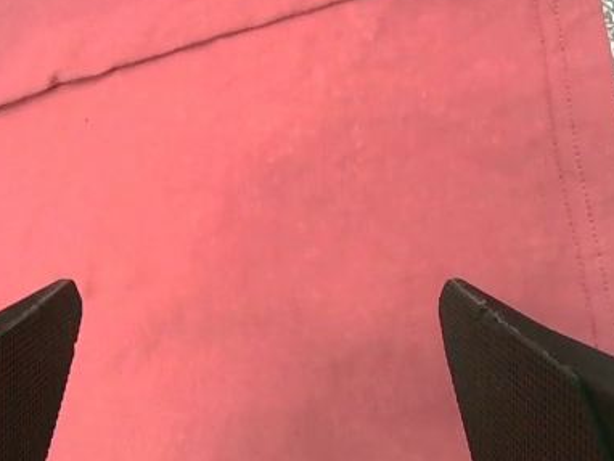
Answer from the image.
remaining end effector advance to the cloth at pixel <257, 198>?
(a) 0.8 inches (b) 1.6 inches (c) 3.1 inches
(c)
Is the arm lined up on the cloth at pixel <257, 198>, give or take 1 inch?
(a) No (b) Yes
(a)
